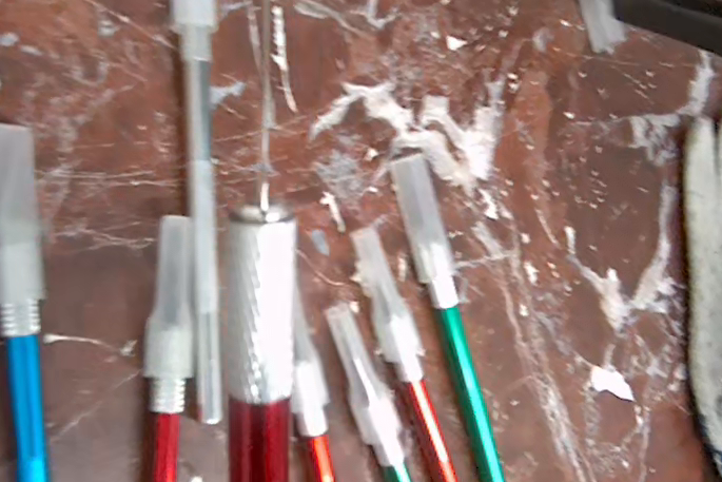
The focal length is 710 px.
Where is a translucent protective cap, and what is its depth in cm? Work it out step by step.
Location: (412, 170)
Endpoints: (407, 156), (446, 307)
Size in the image = √((446 - 407)² + (307 - 156)²) = 156 px
Actual size ≈ 4.9 cm
Depth = focal length · actual size / size in the image = 710 · 4.9 / 156 = 22.3 cm
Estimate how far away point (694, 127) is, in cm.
33.8
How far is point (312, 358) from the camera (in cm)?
20.7
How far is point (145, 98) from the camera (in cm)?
20.1
